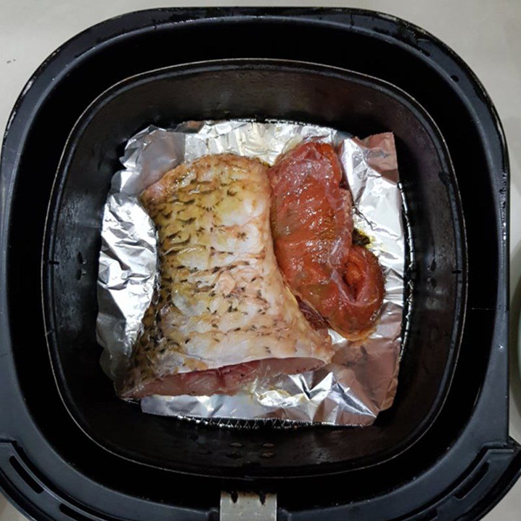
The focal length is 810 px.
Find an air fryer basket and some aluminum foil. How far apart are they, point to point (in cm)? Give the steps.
Air fryer basket: at (249, 102), depth ≈ 43.5 cm
Aluminum foil: at (138, 271), depth ≈ 43.6 cm
Difference across the image ≈ 10.9 cm
Depth difference = 43.6 - 43.5 = 0.1 cm
Distance = √(difference across the image² + depth difference²) = √(10.9² + 0.1²) = 10.9 cm
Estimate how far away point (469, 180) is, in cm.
38.8
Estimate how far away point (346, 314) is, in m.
0.41
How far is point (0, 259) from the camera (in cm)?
36.5
